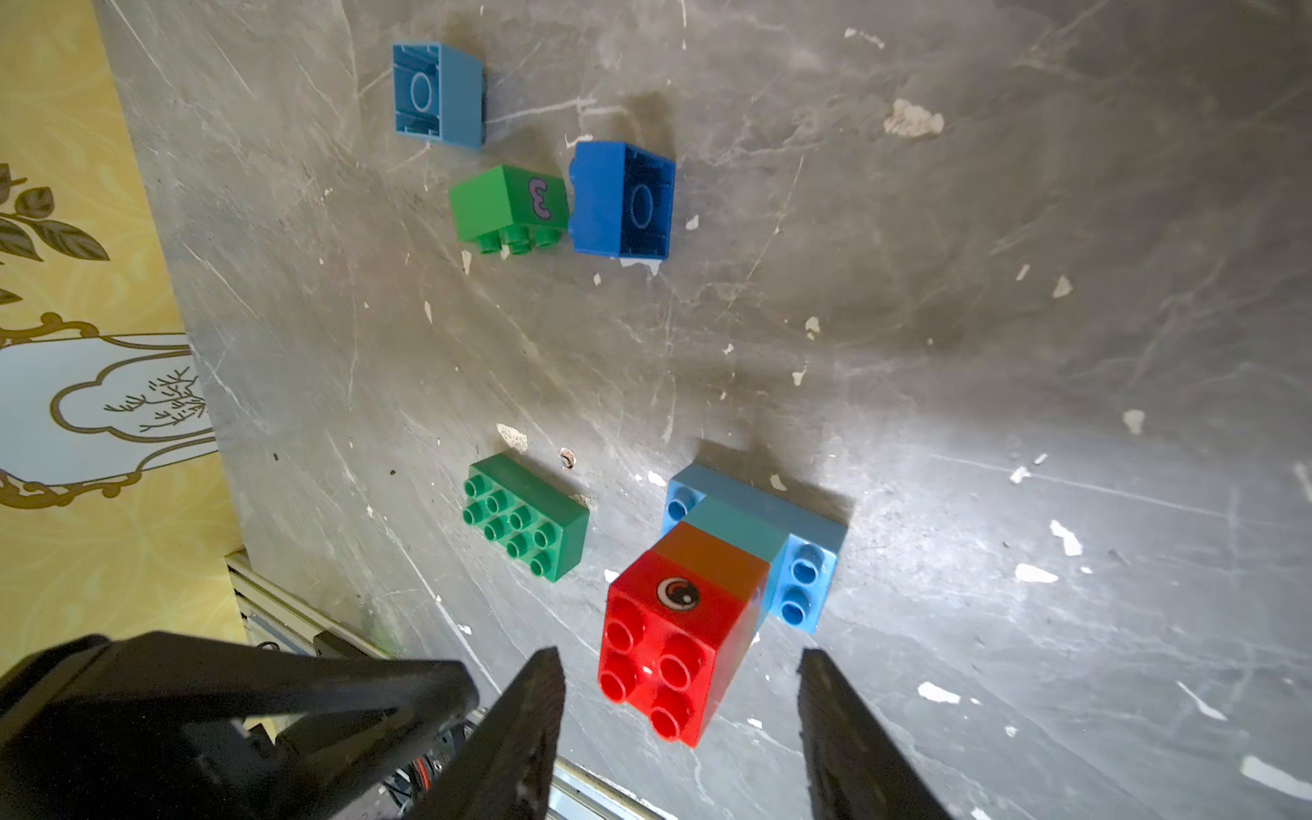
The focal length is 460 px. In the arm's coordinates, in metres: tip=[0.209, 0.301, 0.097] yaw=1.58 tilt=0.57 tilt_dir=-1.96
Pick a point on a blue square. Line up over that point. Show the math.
Blue square: pixel (622, 180)
Spot straight below the gripper: (732, 594)
Offset right in the image ~ -0.055 m
Offset up in the image ~ 0.103 m
Image right, in the arm's axes = (cos(yaw), sin(yaw)) = (cos(1.58), sin(1.58)) = (-0.009, 1.000)
Image up, in the arm's axes = (-sin(yaw), cos(yaw)) = (-1.000, -0.009)
Move = offset right * image right + offset up * image up = -0.055 * (-0.009, 1.000) + 0.103 * (-1.000, -0.009) = (-0.103, -0.056) m
New position = tip + move = (0.209, 0.301) + (-0.103, -0.056) = (0.106, 0.245) m
Length of the move = sqrt((-0.103)**2 + (-0.056)**2) = 0.117 m
Lined up already (within 0.02 m)? 0.117 >= 0.02, so no
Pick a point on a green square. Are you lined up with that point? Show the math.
Green square: pixel (526, 516)
Spot straight below the gripper: (732, 594)
Offset right in the image ~ -0.120 m
Offset up in the image ~ -0.026 m, ignoring height (the point only appears above the landing spot because of the viewpoint)
Image right, in the arm's axes = (cos(yaw), sin(yaw)) = (cos(1.58), sin(1.58)) = (-0.009, 1.000)
Image up, in the arm's axes = (-sin(yaw), cos(yaw)) = (-1.000, -0.009)
Move = offset right * image right + offset up * image up = -0.120 * (-0.009, 1.000) + (-0.026) * (-1.000, -0.009) = (0.027, -0.120) m
New position = tip + move = (0.209, 0.301) + (0.027, -0.120) = (0.236, 0.181) m
Length of the move = sqrt(0.027**2 + (-0.120)**2) = 0.123 m
Lined up (within 0.02 m)? 0.123 >= 0.02, so no
